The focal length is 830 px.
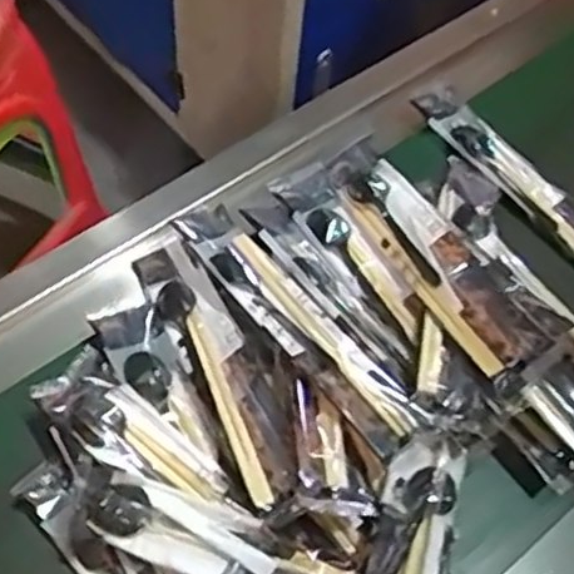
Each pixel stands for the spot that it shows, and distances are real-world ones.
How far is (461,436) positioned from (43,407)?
26.8 centimetres

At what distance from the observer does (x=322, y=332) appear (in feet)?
1.86

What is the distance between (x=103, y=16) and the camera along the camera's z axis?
1.50 metres

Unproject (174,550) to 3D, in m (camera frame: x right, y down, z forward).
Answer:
(-0.064, 0.151, 0.468)

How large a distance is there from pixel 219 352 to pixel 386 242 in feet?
0.50

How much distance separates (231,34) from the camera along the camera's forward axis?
1132 millimetres

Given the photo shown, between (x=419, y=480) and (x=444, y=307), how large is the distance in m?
0.13

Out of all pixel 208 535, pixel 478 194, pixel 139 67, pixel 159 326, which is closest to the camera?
pixel 208 535

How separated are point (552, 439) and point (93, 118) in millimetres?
1250

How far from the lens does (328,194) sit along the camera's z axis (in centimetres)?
65.5

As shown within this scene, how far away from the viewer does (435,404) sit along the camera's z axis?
54.4cm

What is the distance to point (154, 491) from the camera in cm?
48.2

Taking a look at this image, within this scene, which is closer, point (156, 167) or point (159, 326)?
point (159, 326)

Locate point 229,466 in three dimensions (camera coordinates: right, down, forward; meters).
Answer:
(-0.036, 0.112, 0.514)

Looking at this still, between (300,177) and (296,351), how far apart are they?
0.16 metres

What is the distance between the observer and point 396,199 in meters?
0.64

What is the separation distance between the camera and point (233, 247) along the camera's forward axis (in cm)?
60.4

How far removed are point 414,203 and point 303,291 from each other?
11.4 cm

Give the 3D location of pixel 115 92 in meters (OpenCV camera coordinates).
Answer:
(-0.324, -0.368, 1.575)

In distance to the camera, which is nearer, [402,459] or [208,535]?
[208,535]

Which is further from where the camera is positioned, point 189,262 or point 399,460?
point 189,262

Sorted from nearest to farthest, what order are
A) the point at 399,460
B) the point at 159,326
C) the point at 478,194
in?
1. the point at 399,460
2. the point at 159,326
3. the point at 478,194

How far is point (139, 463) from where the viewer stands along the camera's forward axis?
0.50 metres
